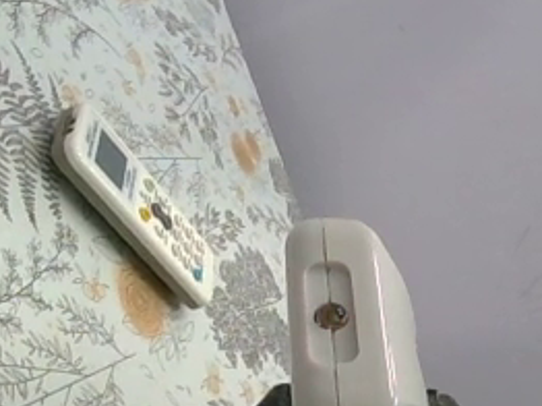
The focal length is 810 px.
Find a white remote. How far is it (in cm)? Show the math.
Location: (121, 187)
Edge pixels: (61, 120), (212, 294)
Size in the image = sqrt((212 - 61)^2 + (294 - 120)^2) = 230 px
True size: about 13.1 cm
Depth = focal length * true size / size in the image = 810 * 13.1 / 230 = 46.1 cm
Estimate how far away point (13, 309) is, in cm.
34.7
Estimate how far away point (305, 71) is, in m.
0.85
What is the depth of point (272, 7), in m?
0.85
